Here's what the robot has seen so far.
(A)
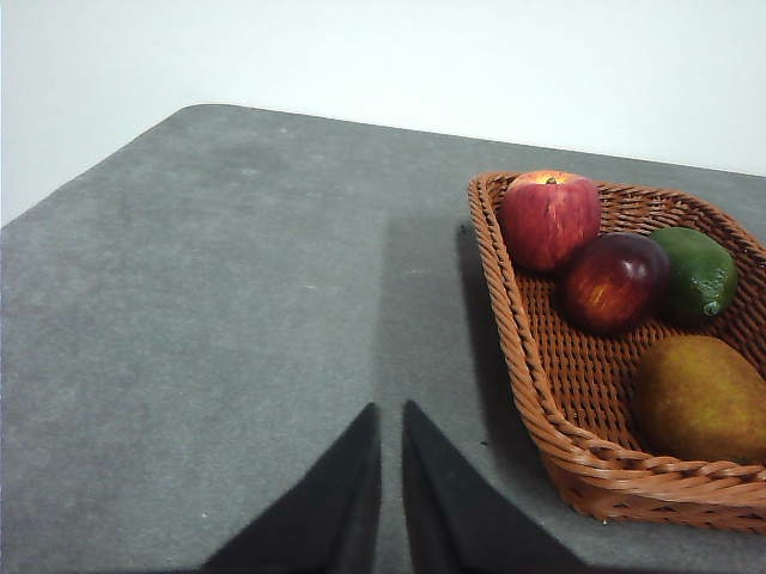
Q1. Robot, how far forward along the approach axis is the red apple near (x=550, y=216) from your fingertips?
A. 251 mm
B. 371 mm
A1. A

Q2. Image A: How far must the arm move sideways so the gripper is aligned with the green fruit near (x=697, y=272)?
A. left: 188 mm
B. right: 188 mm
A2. B

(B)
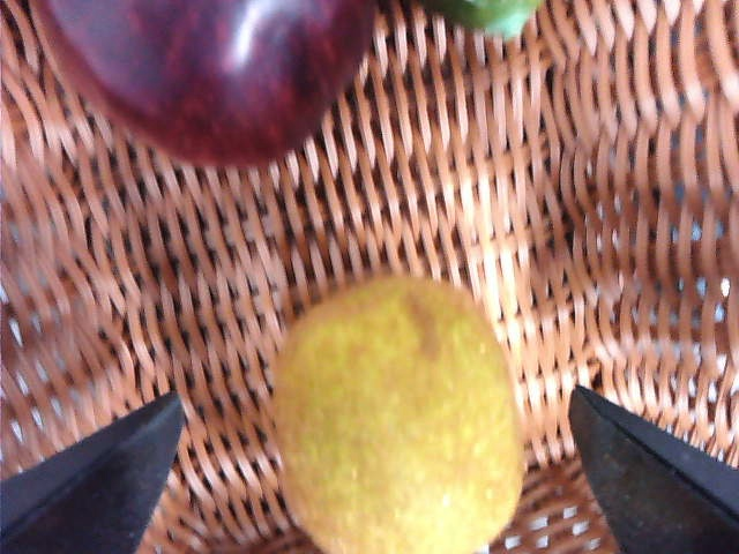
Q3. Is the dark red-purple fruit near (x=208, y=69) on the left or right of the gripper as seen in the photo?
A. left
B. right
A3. A

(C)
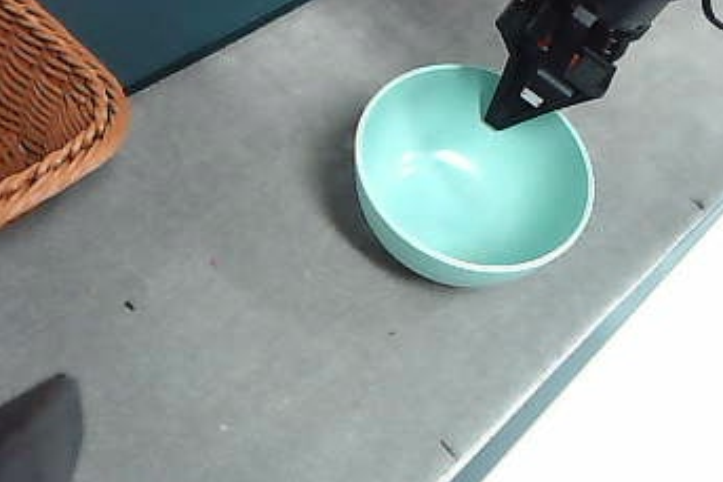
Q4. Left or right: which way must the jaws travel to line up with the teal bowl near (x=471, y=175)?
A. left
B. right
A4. B

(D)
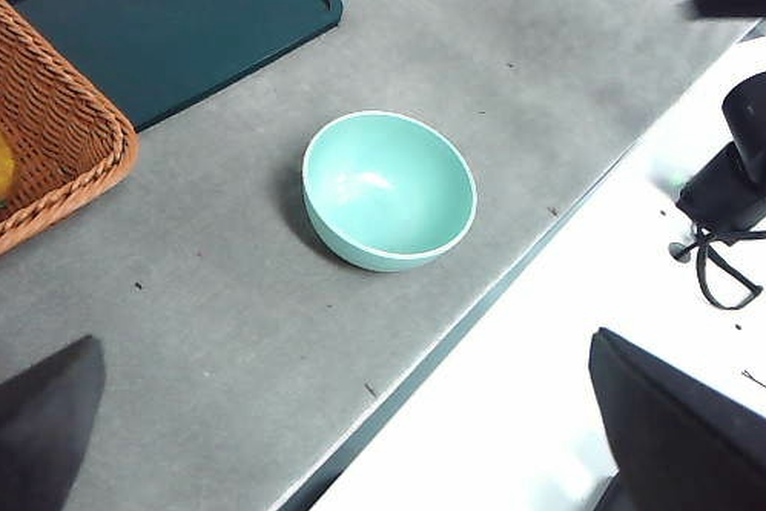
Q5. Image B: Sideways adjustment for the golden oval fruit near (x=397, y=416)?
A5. right: 3 mm

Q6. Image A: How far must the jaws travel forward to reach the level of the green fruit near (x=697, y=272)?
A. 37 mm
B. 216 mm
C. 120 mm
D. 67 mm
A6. B

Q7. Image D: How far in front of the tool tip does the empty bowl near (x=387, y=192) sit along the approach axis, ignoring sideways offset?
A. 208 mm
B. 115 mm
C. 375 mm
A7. C

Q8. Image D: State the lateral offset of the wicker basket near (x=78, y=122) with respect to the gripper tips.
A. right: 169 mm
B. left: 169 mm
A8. B

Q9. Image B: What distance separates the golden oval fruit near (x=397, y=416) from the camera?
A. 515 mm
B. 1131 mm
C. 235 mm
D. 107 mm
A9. D

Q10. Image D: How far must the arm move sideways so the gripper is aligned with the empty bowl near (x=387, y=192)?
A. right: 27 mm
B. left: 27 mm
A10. A

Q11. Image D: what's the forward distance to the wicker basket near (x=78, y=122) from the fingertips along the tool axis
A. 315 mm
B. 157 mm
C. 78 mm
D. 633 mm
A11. A

